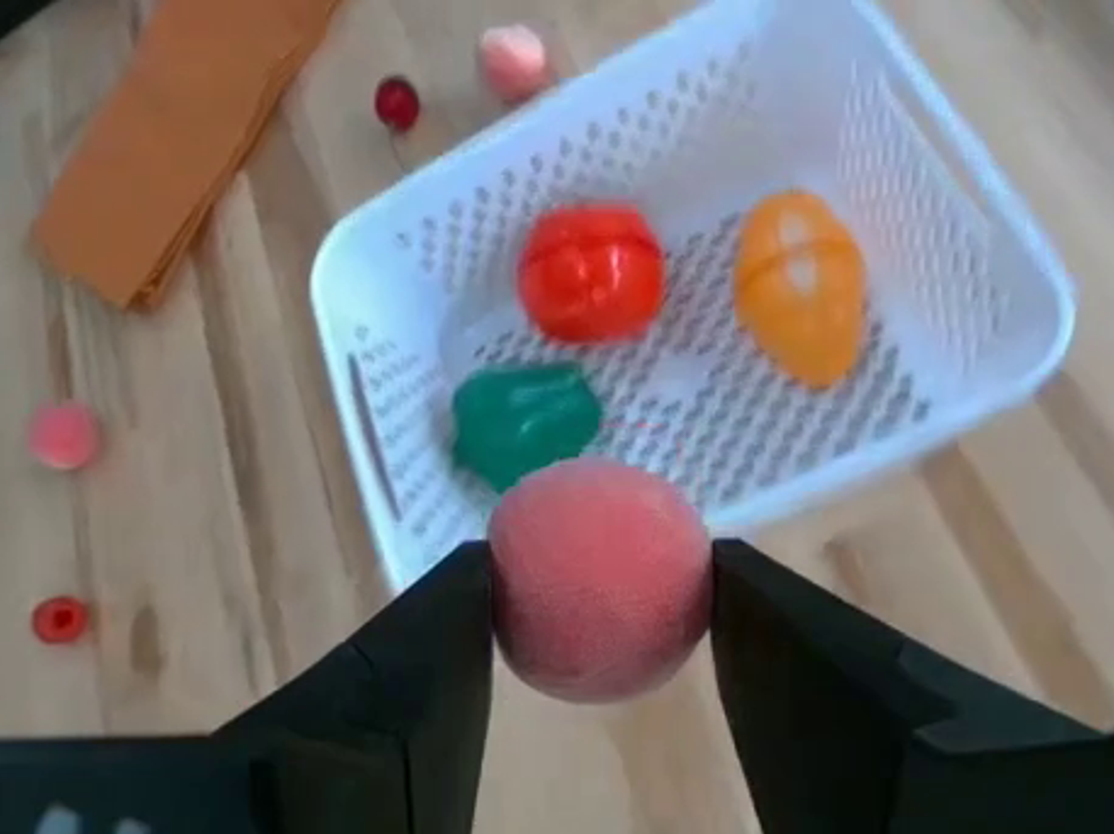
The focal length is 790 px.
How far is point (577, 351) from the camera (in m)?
0.322
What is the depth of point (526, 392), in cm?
28.4
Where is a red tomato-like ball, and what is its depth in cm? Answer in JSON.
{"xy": [592, 268], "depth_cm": 27.6}
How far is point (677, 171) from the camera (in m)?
0.299
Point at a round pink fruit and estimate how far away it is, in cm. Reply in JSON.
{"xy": [597, 579], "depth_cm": 9.6}
